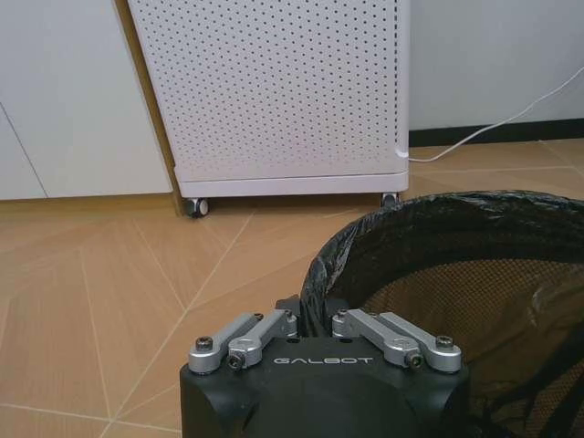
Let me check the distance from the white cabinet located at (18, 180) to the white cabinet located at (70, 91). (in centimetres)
35.5
